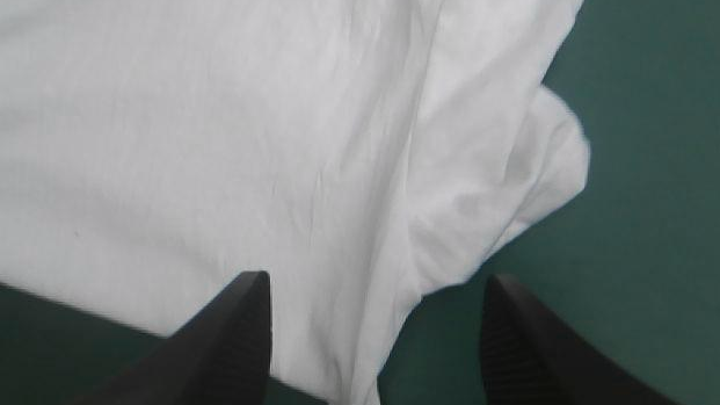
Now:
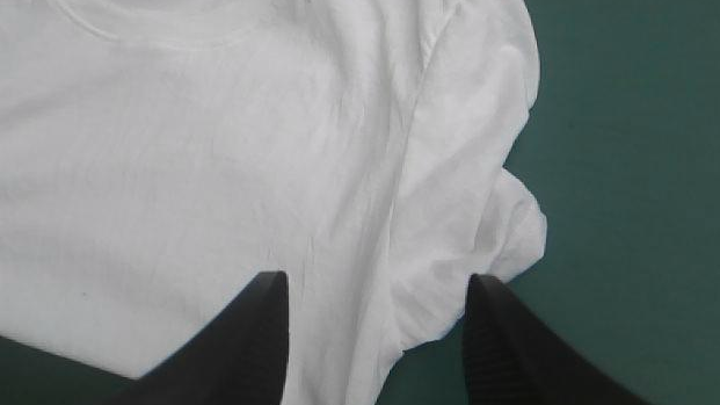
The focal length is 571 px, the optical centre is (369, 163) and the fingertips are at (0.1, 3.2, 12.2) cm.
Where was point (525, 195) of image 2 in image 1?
[567, 116]
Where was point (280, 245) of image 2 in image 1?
[285, 179]
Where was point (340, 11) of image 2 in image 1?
out of view
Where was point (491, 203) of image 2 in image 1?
[526, 125]
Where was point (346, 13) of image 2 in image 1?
out of view
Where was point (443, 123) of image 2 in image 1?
[472, 31]
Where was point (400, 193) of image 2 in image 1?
[420, 115]
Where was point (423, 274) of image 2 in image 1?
[446, 209]
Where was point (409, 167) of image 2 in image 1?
[432, 85]
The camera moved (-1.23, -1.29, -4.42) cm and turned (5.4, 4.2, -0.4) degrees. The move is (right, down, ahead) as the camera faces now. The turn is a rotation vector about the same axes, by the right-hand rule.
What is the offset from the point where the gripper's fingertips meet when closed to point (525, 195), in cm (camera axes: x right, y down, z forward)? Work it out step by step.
In image 1: (567, 116)
Lens distortion: small
With the camera's turn undone = (567, 116) rotated by (-5.4, -4.2, 0.4) degrees = (521, 172)
Disparity in y = 172 - 195 = -23 px
Pixels from centre = 172 - 163 = 9 px
Depth = (focal length * move down - pixels from centre * move ahead) / disparity = (571 * (-1.29) - 9 * (-4.42)) / (-23) = (-736.59 - (-39.78)) / (-23) = -696.81 / (-23) = 30.3 cm
Right of the camera = (x - centre x) * depth / focal length = (525 - 369) * 30.3 / 571 = 8.3 cm
Down from the camera = (y - centre y) * depth / focal length = (195 - 163) * 30.3 / 571 = 1.7 cm
From the fingertips = (right, down, depth) - fingertips = (8.3, 1.7, 30.3) - (0.1, 3.2, 12.2) = (8.2, -1.5, 18.1) cm
Between the fingers? no
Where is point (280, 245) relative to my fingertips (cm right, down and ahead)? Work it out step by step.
In image 1: (285, 179)
Lens distortion: small
With the camera's turn undone = (285, 179) rotated by (-5.4, -4.2, 0.4) degrees = (241, 233)
Disparity in x = 241 - 280 = -39 px
Pixels from centre = 241 - 369 = -128 px
Depth = (focal length * move right - pixels from centre * move ahead) / disparity = (571 * (-1.23) - (-128) * (-4.42)) / (-39) = (-702.33 - 565.76) / (-39) = -1268.09 / (-39) = 32.5 cm
Right of the camera = (x - centre x) * depth / focal length = (280 - 369) * 32.5 / 571 = -5.1 cm
Down from the camera = (y - centre y) * depth / focal length = (245 - 163) * 32.5 / 571 = 4.7 cm
From the fingertips = (right, down, depth) - fingertips = (-5.1, 4.7, 32.5) - (0.1, 3.2, 12.2) = (-5.2, 1.5, 20.3) cm
Between the fingers? no
